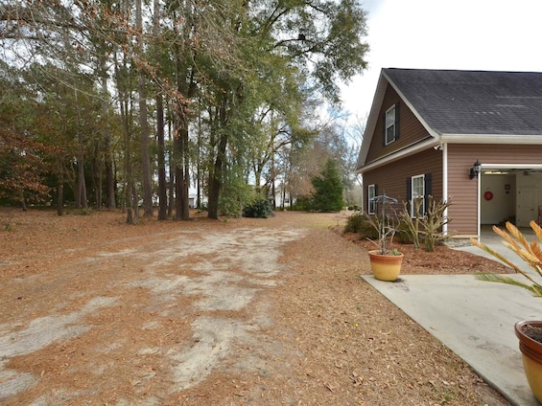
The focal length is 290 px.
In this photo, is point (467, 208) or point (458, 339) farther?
point (467, 208)

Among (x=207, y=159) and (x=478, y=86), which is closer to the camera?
(x=478, y=86)

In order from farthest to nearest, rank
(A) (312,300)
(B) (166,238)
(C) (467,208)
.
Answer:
(B) (166,238) > (C) (467,208) > (A) (312,300)

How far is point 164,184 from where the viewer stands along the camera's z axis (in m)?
15.0

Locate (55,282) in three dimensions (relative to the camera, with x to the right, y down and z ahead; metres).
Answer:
(-3.51, 1.30, 4.73)

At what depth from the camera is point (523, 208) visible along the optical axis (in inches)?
458

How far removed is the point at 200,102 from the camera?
44.4 ft

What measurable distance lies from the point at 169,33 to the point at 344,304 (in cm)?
625

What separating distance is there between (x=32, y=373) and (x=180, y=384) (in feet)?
4.07

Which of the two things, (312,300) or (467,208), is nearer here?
(312,300)

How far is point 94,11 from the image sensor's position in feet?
14.6

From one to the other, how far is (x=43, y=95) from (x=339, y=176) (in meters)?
21.9

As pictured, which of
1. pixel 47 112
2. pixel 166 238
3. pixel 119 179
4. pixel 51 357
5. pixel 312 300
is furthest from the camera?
pixel 119 179

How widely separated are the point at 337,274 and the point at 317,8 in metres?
13.2

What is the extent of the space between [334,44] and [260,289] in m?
13.5

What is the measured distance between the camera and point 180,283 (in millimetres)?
4788

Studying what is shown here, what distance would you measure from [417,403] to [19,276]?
6212mm

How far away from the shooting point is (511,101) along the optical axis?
9.00 meters

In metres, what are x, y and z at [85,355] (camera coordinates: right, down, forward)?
(-1.65, 1.36, 2.58)

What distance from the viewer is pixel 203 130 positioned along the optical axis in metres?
13.8

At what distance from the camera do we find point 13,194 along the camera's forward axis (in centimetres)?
2033

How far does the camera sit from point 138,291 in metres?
4.36

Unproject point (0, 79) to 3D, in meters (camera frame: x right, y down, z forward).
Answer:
(-8.30, -3.78, 8.91)
